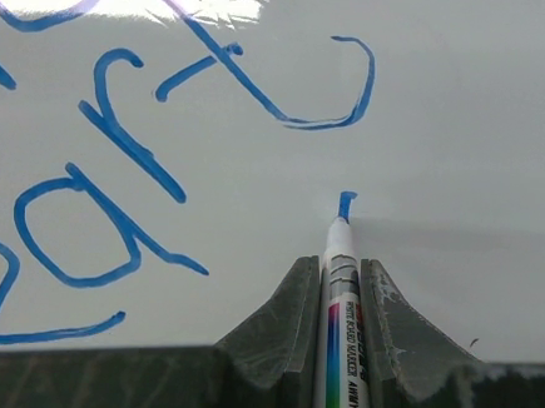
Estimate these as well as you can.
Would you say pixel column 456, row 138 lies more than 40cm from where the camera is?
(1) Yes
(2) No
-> (2) No
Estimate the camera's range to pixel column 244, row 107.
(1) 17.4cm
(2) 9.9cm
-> (1) 17.4cm
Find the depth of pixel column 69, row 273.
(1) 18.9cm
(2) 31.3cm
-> (1) 18.9cm
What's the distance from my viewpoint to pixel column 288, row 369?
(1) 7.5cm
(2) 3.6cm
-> (1) 7.5cm
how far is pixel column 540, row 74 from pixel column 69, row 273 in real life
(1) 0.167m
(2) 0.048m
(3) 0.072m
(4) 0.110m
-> (1) 0.167m
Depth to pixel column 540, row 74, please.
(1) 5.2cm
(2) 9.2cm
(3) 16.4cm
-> (3) 16.4cm
